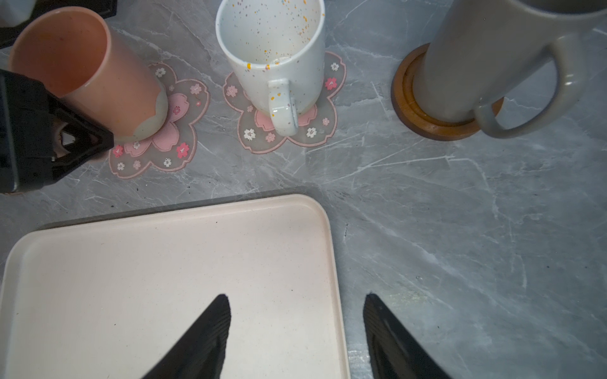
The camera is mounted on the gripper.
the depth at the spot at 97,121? 0.202 m
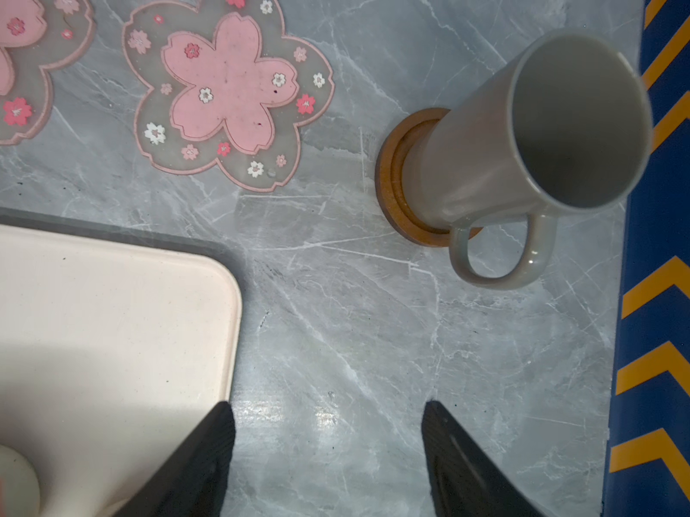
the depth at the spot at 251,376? 0.223 m
